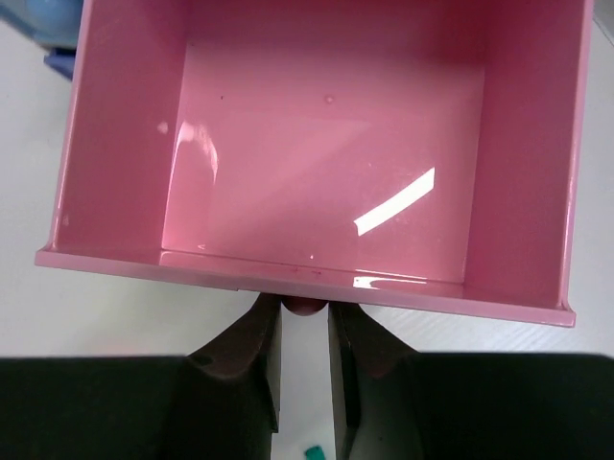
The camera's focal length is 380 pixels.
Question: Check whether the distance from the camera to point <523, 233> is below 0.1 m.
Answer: No.

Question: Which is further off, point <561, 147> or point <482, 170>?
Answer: point <482, 170>

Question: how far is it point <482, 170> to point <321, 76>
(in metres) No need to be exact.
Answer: 0.09

